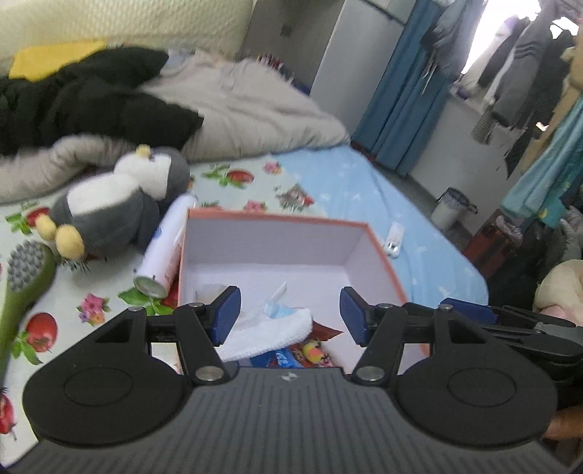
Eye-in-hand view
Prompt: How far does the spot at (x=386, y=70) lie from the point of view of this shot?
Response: about 201.4 cm

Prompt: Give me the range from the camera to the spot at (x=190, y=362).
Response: about 6.2 cm

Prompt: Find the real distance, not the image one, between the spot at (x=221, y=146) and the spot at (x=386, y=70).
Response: about 207.1 cm

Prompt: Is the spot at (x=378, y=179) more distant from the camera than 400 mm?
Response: yes

